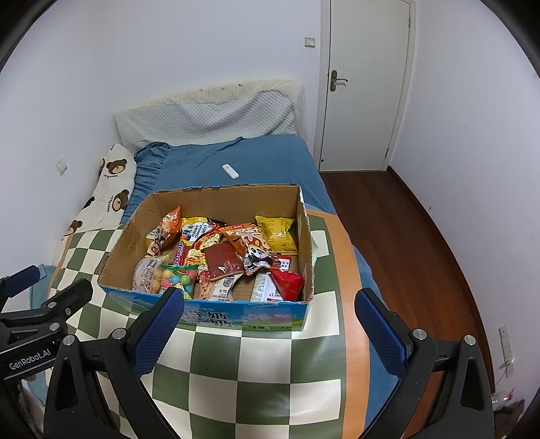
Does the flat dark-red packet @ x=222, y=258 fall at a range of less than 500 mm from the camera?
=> yes
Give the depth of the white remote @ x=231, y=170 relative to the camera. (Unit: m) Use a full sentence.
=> The depth of the white remote @ x=231, y=170 is 1.176 m.
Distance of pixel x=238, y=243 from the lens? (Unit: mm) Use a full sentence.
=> Seen from the camera, pixel x=238, y=243 lies at a depth of 348 mm.
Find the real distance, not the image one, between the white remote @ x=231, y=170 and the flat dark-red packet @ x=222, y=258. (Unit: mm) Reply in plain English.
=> Straight-line distance, the white remote @ x=231, y=170 to the flat dark-red packet @ x=222, y=258: 936 mm.
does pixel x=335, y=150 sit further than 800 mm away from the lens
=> yes
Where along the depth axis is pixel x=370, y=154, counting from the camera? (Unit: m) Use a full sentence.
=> Pixel x=370, y=154 appears at a camera distance of 1.771 m.
